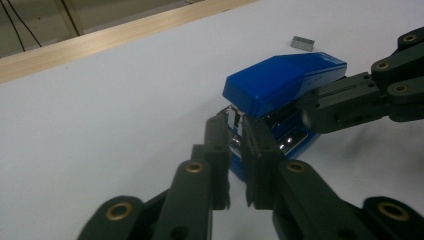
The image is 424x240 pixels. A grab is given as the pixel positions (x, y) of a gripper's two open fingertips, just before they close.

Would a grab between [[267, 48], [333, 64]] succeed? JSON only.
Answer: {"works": false, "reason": "misses"}

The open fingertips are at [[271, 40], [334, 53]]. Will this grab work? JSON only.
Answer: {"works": true}

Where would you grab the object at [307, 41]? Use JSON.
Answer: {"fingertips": [[295, 55], [302, 35]]}

